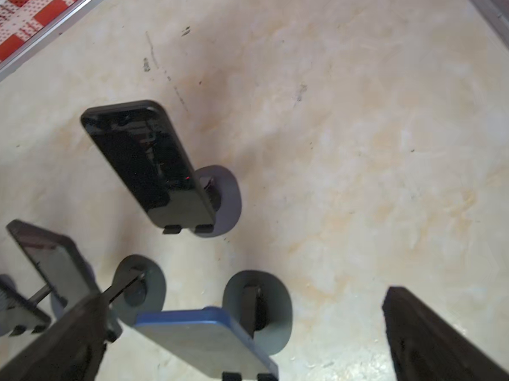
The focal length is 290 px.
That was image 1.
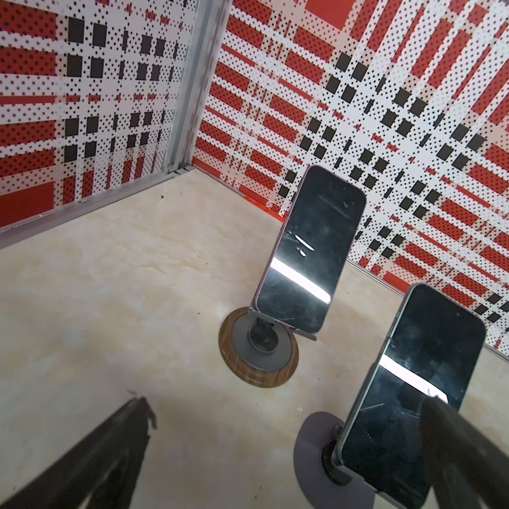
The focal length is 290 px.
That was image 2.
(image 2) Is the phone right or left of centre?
right
